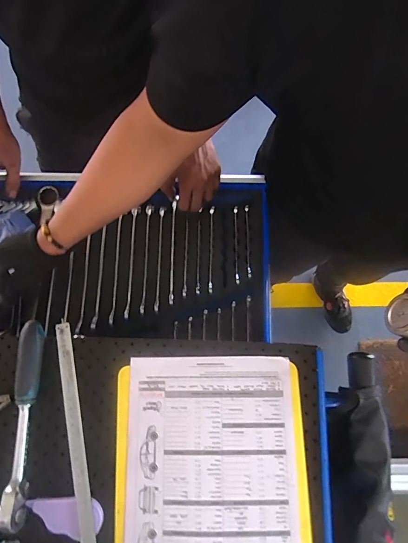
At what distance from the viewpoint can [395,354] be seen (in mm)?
1338

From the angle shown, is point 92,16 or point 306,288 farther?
point 306,288

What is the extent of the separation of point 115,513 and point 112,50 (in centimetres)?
61.7

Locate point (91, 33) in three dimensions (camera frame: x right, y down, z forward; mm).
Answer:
(-153, -323, 442)

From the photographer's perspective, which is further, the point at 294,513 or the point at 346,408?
the point at 346,408

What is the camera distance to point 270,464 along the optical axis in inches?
16.12

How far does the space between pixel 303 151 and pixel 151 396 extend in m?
0.480

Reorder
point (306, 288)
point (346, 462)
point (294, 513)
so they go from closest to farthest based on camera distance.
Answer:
point (294, 513) → point (346, 462) → point (306, 288)

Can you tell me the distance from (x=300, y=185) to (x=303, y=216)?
0.061 metres

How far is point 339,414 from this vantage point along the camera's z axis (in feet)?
1.472

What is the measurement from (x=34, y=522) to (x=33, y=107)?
0.702 m

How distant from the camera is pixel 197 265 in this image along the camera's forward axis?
627 millimetres

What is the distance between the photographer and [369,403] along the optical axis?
1.458 ft

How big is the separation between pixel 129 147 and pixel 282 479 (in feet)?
1.509

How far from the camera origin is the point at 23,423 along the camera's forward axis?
411 millimetres

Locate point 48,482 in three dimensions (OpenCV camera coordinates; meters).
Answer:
(-0.197, 0.267, 0.413)

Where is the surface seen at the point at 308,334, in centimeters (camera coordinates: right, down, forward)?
(44.8, 26.9, 139.5)

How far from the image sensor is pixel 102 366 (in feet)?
1.454

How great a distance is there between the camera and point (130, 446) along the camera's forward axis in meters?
0.420

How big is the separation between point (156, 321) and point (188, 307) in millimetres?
65

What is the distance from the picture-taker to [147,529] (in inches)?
15.69

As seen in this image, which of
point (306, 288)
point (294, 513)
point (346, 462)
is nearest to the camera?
point (294, 513)
